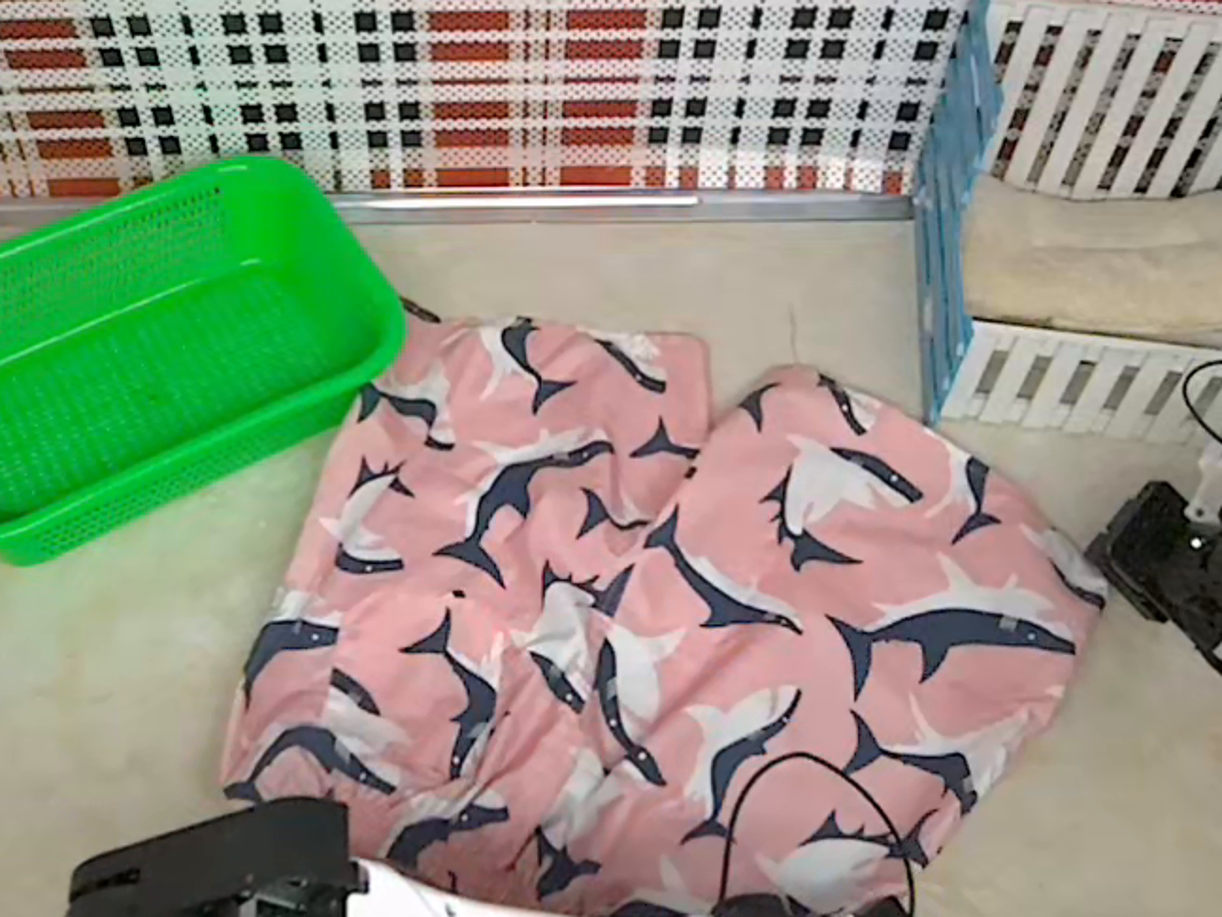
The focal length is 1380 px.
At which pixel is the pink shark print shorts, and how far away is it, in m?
(536, 606), 0.967 m
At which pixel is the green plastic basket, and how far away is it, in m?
(68, 385), 1.110 m
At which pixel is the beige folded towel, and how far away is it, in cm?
(1036, 253), 114.2 cm
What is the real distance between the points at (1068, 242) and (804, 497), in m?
0.341
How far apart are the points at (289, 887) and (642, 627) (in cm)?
51.8
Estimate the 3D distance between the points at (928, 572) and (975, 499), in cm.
6.9
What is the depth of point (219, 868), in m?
0.470
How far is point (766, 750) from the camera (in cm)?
90.8
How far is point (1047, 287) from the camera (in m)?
1.080
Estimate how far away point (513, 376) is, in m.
1.106
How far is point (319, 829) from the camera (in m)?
0.465
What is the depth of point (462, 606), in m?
0.978
